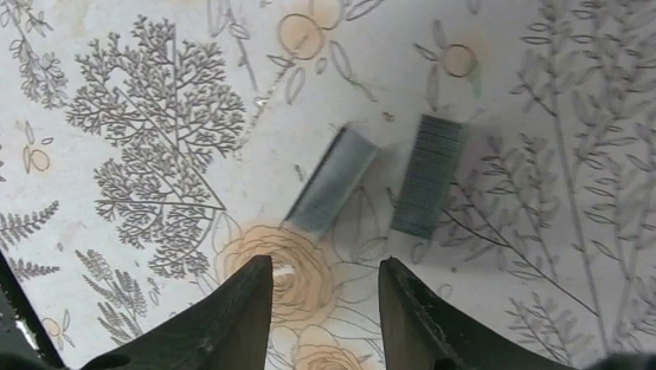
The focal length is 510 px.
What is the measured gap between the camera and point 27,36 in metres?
0.158

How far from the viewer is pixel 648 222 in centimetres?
13.6

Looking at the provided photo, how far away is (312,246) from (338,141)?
0.036 metres

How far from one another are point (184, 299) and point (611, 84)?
14.9 centimetres

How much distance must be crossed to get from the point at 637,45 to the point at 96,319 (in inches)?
7.80

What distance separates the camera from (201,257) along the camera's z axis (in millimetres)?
173

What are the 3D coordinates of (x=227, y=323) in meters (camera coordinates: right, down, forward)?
(-0.018, 0.025, 0.091)

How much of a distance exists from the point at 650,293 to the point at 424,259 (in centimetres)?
6.4

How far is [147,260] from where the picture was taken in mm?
179

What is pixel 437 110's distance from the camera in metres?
0.138

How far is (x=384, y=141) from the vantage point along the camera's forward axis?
0.473 ft

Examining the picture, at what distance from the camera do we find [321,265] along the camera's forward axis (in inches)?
6.43

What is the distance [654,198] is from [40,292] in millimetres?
211

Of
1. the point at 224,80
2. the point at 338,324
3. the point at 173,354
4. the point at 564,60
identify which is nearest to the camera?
the point at 173,354

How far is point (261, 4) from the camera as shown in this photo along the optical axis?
138mm

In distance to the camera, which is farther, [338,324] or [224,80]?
[338,324]

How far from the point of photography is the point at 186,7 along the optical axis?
0.143 meters

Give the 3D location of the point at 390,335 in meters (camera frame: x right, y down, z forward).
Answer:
(0.014, 0.035, 0.118)

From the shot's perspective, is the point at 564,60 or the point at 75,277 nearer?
the point at 564,60

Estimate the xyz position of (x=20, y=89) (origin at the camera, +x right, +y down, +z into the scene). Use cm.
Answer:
(-9.9, -3.1, 16.5)

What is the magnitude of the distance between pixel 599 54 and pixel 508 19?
2.3cm

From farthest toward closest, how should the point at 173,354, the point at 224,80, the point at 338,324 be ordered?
1. the point at 338,324
2. the point at 224,80
3. the point at 173,354
